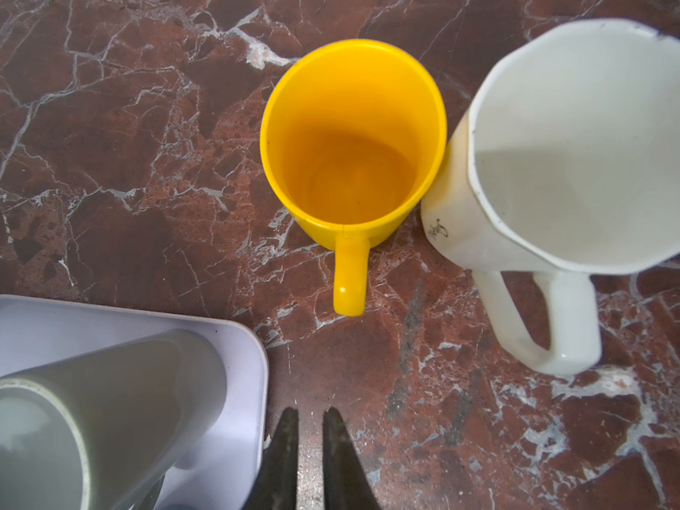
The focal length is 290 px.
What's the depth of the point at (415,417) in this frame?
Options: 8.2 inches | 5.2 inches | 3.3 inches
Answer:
8.2 inches
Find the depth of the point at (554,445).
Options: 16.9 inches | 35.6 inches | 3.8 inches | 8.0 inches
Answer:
8.0 inches
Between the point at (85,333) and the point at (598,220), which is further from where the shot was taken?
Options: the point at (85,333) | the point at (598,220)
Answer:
the point at (85,333)
